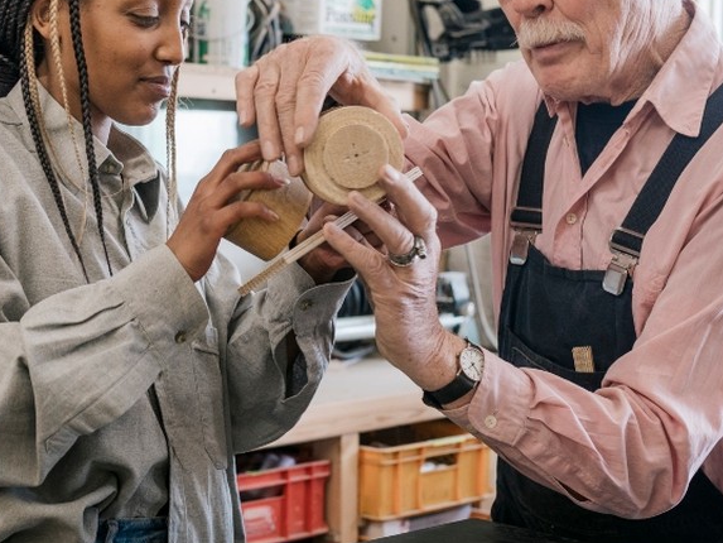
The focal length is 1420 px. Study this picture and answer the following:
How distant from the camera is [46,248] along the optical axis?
149 cm

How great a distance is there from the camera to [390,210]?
1531mm

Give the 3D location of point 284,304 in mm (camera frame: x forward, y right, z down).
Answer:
(1637, -88, 38)

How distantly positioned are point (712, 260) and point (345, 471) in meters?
1.72

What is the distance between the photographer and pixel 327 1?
12.3 ft

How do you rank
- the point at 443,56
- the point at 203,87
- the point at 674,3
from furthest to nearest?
the point at 443,56, the point at 203,87, the point at 674,3

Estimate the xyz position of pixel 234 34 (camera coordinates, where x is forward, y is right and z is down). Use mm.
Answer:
(3457, -309, -577)

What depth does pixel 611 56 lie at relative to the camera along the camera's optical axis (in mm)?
1763

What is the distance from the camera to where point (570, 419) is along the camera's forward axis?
1.57 metres

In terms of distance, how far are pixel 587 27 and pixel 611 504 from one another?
0.56 meters

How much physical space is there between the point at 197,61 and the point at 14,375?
2.21m

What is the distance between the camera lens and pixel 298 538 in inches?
126

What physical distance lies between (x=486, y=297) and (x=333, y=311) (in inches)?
99.8

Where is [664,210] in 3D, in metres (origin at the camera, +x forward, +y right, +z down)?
(1.72, 0.35, -0.07)

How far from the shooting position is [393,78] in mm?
3888

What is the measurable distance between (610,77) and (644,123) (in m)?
0.07

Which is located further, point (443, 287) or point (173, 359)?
point (443, 287)

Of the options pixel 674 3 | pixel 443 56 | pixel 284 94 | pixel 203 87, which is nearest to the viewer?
pixel 284 94

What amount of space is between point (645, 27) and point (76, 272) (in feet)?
2.53

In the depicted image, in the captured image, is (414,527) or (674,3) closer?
(674,3)

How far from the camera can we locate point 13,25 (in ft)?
5.31

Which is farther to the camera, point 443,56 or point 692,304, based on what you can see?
point 443,56

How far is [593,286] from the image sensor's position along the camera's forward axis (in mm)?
1772
